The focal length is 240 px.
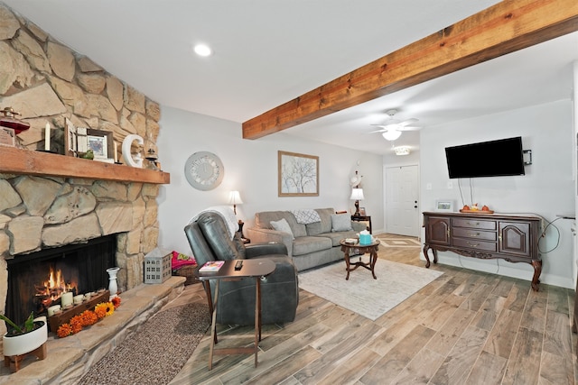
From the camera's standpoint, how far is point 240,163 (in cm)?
402

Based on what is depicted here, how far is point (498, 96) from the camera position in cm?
282

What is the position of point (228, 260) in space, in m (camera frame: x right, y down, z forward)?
(-0.49, 0.55, 1.96)

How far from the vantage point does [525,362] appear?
1.67m

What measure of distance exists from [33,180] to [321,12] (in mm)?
2312

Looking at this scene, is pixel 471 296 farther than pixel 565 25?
Yes

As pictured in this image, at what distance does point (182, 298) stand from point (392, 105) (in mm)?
3435

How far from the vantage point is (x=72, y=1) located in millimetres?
1490

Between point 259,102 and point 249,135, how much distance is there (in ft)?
2.83

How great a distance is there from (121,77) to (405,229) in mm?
6628

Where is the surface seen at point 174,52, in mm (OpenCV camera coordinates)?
(-958, -1174, 2012)

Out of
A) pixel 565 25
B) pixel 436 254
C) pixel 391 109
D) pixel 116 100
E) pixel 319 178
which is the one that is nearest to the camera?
pixel 565 25

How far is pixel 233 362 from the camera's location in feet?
5.60

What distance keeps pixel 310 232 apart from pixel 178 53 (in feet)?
10.8

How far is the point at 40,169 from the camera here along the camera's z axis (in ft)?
5.19

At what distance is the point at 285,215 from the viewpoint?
4.27 m

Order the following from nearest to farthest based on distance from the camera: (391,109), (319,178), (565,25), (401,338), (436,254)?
(565,25) < (401,338) < (391,109) < (436,254) < (319,178)

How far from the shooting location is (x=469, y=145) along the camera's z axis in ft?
11.5

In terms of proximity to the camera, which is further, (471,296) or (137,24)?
(471,296)

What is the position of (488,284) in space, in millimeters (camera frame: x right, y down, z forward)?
(2516, 1164, 3031)

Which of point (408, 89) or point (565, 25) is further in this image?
point (408, 89)

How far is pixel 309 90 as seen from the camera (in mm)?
2771

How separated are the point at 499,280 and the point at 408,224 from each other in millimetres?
3250
